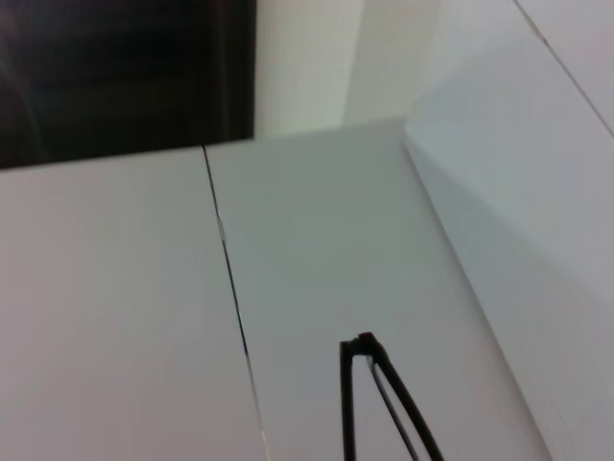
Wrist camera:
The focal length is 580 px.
I'd like the distance from the camera to the point at (x=335, y=234). Use a full sentence.
Answer: The range from the camera to the point at (x=335, y=234) is 82.7 cm.
Depth of the point at (x=134, y=174) from the viewer? Use a full sentence.
Answer: From where the picture was taken, the point at (x=134, y=174) is about 81.7 cm away.
What's the range from the camera to the point at (x=210, y=224)? Use a full sentence.
Answer: The range from the camera to the point at (x=210, y=224) is 79.4 cm.
